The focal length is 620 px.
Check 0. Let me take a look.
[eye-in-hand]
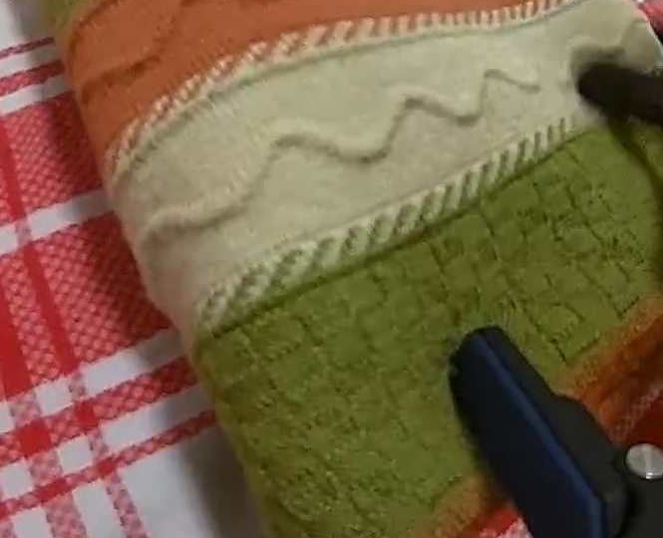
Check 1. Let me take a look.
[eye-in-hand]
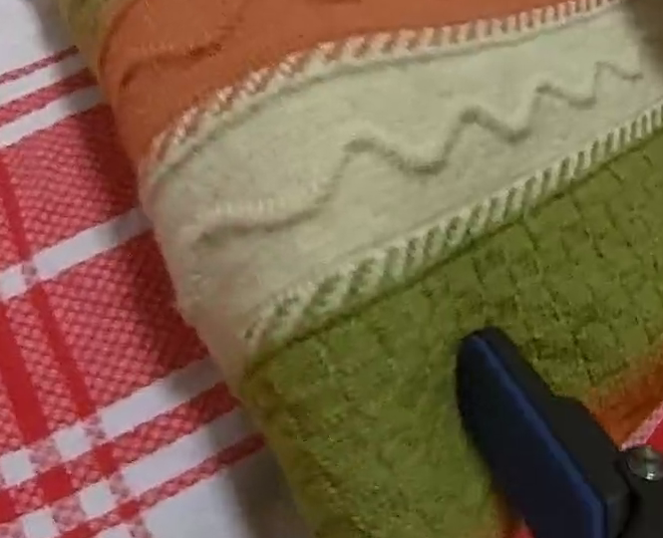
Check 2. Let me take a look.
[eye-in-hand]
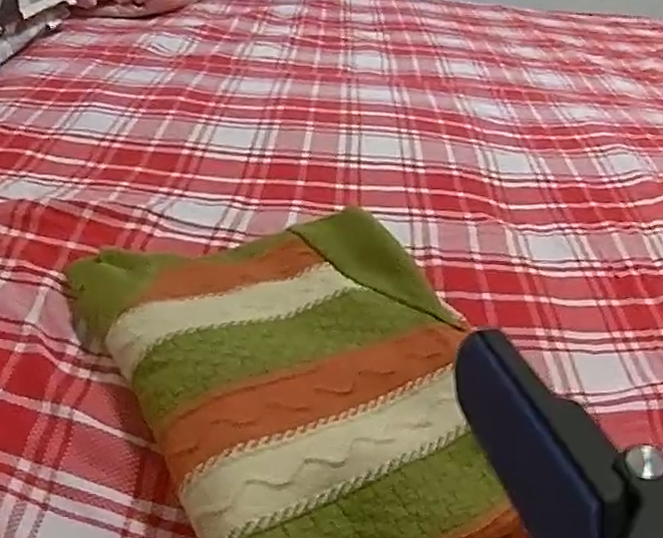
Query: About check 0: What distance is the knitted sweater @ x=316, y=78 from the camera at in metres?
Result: 0.115 m
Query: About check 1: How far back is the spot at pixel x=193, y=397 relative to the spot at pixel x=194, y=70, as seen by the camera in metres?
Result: 0.022 m
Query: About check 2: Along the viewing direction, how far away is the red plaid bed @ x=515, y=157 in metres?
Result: 0.690 m
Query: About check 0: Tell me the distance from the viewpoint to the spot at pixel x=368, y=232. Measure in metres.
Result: 0.110 m
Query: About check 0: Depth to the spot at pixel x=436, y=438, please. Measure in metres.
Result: 0.105 m
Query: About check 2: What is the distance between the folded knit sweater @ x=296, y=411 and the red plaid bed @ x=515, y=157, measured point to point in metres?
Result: 0.496 m
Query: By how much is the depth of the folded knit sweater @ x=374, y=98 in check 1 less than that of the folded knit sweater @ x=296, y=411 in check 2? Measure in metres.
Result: 0.187 m
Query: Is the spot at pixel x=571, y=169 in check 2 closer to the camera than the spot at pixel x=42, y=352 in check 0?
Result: No
